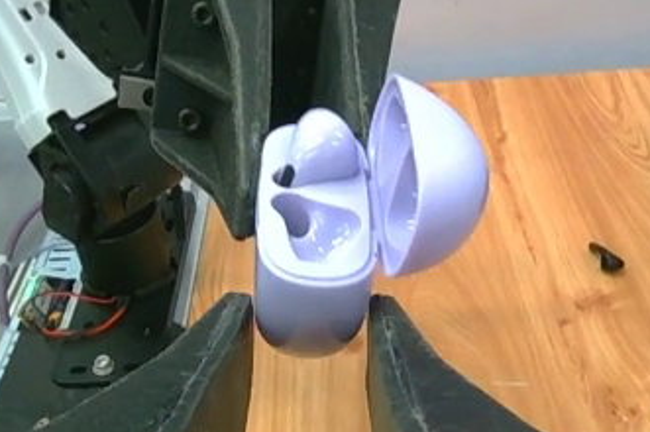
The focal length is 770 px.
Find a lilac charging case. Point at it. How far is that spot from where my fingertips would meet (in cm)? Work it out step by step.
Where the fingertips would meet: pixel (308, 313), depth: about 14.9 cm
Lilac charging case: pixel (415, 199), depth: about 11.9 cm
Forward = object depth - fingertip depth = 11.9 - 14.9 = -3.0 cm
Right of the fingertips: about 1.8 cm
Down from the fingertips: about -2.2 cm
Distance = sqrt(forward^2 + right^2 + down^2) = sqrt((-3.0)^2 + 1.8^2 + (-2.2)^2) = 4.1 cm
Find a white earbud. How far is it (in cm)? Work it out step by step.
Pixel: (323, 154)
Edges: (289, 147), (358, 147)
Size in the image = 358 - 289 = 69 px
True size: about 1.2 cm
Distance = focal length * true size / size in the image = 770 * 1.2 / 69 = 13.4 cm
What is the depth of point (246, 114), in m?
0.173
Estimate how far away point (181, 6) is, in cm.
20.5
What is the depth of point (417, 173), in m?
0.120
